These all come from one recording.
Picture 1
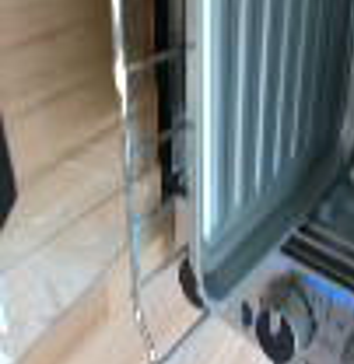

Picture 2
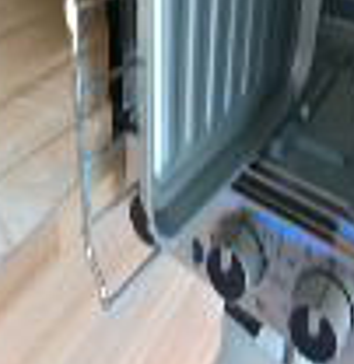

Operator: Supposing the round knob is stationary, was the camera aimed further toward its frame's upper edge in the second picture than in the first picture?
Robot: no
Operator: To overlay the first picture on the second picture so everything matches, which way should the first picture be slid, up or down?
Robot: up
